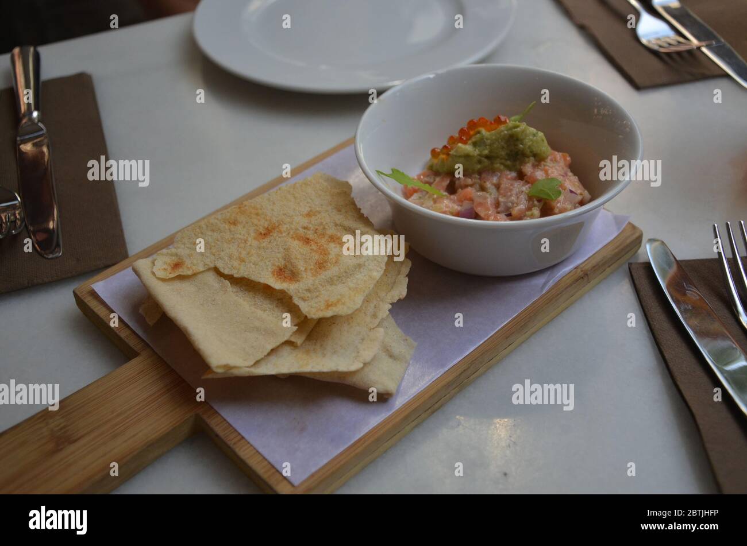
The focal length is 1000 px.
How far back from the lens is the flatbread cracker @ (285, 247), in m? ~0.513 meters
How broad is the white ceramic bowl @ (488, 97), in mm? ~157 millimeters
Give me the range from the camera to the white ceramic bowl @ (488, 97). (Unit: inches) ~23.0 inches
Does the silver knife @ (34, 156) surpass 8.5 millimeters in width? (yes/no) yes
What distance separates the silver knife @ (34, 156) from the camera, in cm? ~62.5 centimeters
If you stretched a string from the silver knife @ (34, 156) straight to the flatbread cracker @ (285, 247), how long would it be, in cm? ~21.0 centimeters
